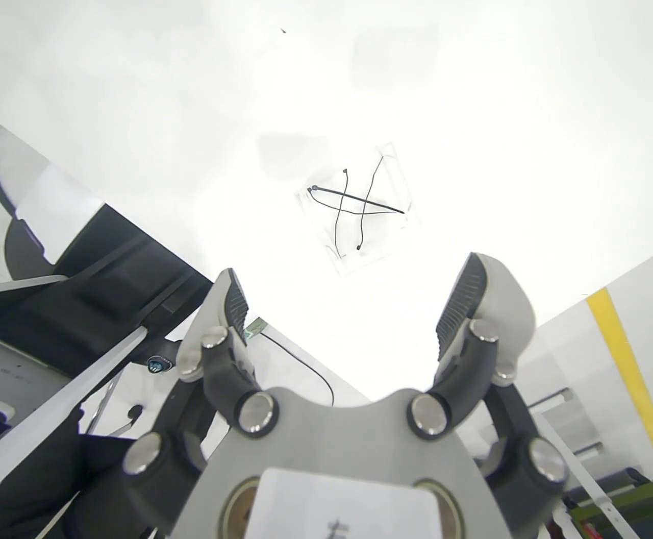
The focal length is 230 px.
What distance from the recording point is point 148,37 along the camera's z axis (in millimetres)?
183

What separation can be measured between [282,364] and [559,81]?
4.403 feet

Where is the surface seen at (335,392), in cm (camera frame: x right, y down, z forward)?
(-5.8, 79.9, 129.1)

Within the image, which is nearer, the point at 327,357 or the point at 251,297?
the point at 251,297

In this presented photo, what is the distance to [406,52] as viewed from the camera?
19.4 cm

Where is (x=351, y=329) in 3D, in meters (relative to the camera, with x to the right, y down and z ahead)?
(0.007, 0.103, 0.303)

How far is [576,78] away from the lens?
20.4cm

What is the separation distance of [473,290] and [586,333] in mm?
1720

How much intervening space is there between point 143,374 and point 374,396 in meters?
1.44

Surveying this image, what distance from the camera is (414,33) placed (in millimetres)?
189

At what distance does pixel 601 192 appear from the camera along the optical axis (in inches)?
9.68

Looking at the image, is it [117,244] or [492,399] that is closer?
[492,399]

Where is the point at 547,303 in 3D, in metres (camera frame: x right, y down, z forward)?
(0.267, 0.068, 0.301)

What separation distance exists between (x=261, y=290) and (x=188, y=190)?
0.428ft

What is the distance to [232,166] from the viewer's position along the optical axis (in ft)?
0.73

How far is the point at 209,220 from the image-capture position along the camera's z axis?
0.786 feet

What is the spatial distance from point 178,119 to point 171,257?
0.54m

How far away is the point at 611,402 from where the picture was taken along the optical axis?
143.0 cm

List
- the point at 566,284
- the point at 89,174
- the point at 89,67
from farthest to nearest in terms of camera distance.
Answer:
1. the point at 566,284
2. the point at 89,174
3. the point at 89,67

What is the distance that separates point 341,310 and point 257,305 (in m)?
0.10

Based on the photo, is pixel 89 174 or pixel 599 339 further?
pixel 599 339

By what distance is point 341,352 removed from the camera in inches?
12.44

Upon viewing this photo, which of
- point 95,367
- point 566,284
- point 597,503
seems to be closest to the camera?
point 566,284
